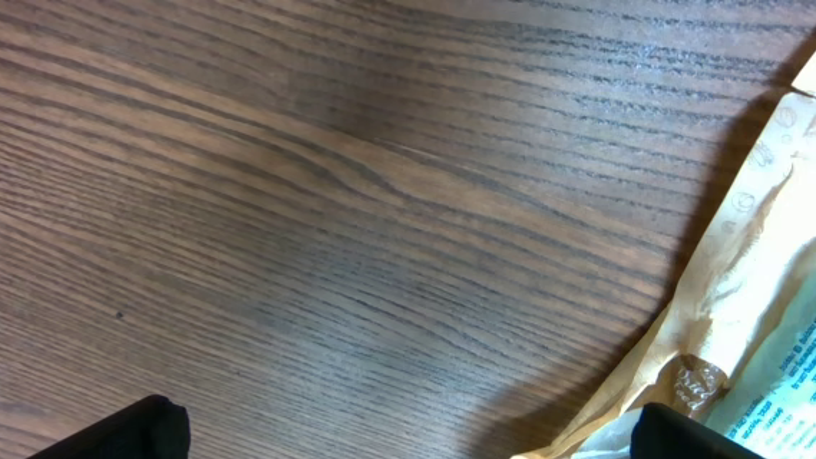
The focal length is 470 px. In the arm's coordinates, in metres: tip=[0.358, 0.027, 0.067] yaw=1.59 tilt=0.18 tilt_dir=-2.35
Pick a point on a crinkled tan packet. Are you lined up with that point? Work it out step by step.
Crinkled tan packet: at (786, 217)
Where the gripper would land: (429, 288)
Gap right in the picture ≈ 0.107 m
Gap up in the picture ≈ 0.033 m
Picture right, in the arm's axes = (cos(yaw), sin(yaw)) = (cos(1.59), sin(1.59)) = (-0.019, 1.000)
Picture up, in the arm's axes = (-sin(yaw), cos(yaw)) = (-1.000, -0.019)
Move = gap right × picture right + gap up × picture up = 0.107 × (-0.019, 1.000) + 0.033 × (-1.000, -0.019) = (-0.035, 0.106) m
New position = tip + move = (0.358, 0.027) + (-0.035, 0.106) = (0.323, 0.133) m
Distance to move = √((-0.035)² + 0.106²) = 0.112 m
Lined up (within 0.02 m)? 0.112 ≥ 0.02, so no
